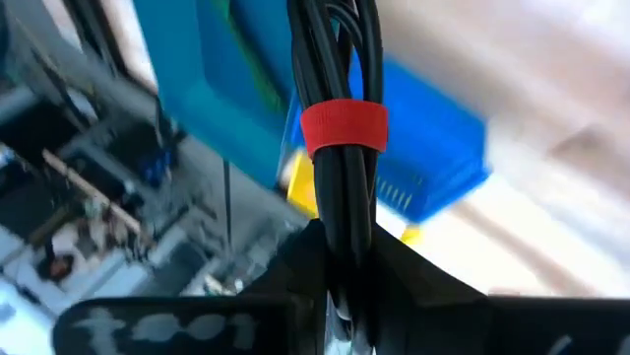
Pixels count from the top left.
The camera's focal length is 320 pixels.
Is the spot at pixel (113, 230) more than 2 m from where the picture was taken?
Yep

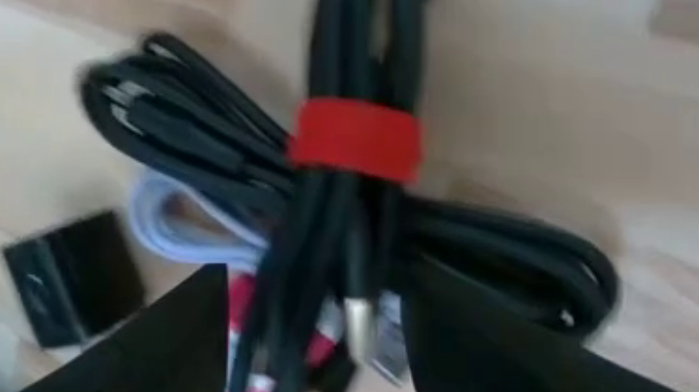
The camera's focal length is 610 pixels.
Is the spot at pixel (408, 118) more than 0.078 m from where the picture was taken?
Yep

